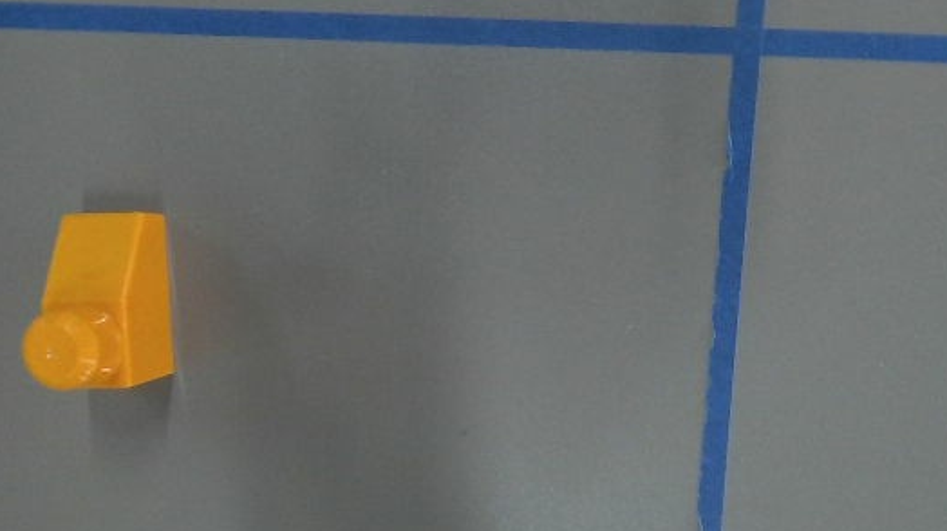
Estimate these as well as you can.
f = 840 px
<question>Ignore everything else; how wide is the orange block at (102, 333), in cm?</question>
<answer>~4.4 cm</answer>
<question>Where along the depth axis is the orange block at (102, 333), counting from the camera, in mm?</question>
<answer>~288 mm</answer>
